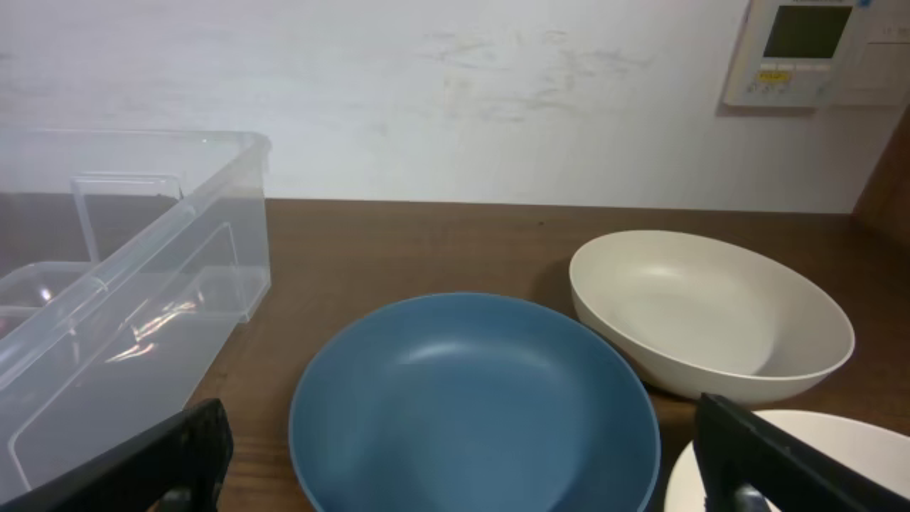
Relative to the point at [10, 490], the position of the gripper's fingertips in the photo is higher.
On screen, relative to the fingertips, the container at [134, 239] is higher.
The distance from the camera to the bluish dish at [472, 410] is 12.4in.
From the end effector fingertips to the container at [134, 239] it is 8.5in.
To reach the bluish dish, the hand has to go right.
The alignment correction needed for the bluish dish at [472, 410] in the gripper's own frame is 0.5in to the right and 6.1in down.
